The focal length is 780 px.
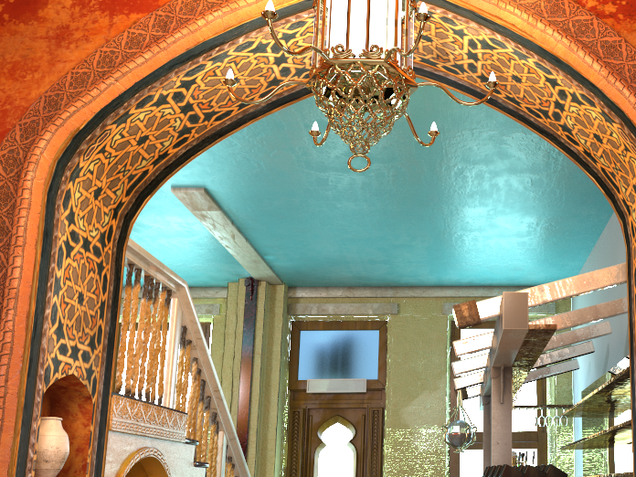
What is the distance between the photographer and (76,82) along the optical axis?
200 inches

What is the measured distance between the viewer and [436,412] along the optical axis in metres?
11.7

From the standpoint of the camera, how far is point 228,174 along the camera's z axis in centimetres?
840

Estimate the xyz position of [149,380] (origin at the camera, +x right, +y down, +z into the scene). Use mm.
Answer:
(-1304, 1152, 6603)

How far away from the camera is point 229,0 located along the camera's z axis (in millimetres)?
5061

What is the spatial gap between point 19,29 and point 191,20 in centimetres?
101

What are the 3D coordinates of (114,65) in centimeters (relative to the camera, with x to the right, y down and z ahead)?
(-116, -98, 509)

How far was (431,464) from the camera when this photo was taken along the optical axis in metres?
11.4

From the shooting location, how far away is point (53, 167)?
16.5 feet

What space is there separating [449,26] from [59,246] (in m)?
2.74

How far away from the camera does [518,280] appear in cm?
1167

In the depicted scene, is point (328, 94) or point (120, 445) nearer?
point (328, 94)

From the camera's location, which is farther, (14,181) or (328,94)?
(14,181)

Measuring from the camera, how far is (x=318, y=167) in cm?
808

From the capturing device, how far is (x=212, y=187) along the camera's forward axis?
8795 mm

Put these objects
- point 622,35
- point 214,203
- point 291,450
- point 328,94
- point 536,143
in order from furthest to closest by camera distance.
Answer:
1. point 291,450
2. point 214,203
3. point 536,143
4. point 622,35
5. point 328,94

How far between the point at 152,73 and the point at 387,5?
1.94 meters

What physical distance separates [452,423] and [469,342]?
87.9 inches

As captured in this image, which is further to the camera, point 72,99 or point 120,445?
point 120,445

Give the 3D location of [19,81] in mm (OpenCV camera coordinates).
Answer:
(-1683, -874, 5167)

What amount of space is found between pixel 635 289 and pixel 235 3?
10.2 feet

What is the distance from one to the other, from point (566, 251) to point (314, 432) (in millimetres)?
4814

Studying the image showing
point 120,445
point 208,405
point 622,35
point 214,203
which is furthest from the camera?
point 214,203
